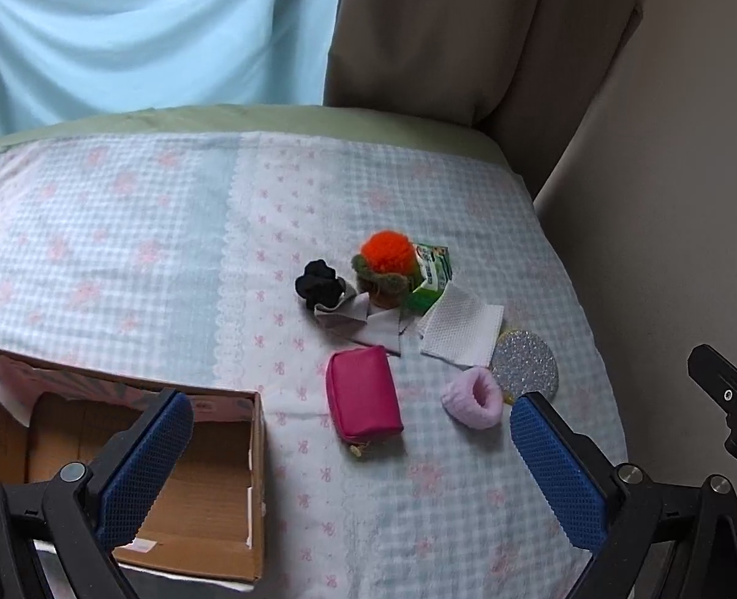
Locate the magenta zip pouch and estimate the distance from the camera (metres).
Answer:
[362, 395], 0.385 metres

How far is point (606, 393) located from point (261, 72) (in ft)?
3.309

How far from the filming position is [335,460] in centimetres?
38.2

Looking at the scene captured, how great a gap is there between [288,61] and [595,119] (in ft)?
2.420

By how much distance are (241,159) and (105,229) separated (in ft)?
0.827

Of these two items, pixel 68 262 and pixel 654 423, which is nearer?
pixel 68 262

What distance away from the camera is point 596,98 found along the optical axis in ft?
2.056

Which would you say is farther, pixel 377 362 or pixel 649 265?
pixel 649 265

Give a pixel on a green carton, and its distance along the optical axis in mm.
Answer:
(433,276), 483 mm

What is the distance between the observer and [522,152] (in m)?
0.792

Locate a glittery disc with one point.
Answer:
[526,366]

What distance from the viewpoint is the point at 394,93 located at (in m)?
0.708

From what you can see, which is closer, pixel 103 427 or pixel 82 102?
pixel 103 427

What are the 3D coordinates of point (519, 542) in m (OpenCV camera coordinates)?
(0.180, 0.287, 0.352)

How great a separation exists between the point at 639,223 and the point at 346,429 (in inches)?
24.95

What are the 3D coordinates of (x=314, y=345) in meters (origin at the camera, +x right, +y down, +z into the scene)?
(-0.064, 0.055, 0.446)

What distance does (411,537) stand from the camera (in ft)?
1.141

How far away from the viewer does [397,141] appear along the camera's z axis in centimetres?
67.0

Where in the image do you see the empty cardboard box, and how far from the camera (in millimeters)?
[206,499], 327 millimeters

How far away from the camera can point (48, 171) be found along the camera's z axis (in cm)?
49.3

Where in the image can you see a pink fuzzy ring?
(473, 400)

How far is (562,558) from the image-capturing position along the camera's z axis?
34.1 cm

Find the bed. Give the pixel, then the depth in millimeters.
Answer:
(108, 254), 444 millimeters
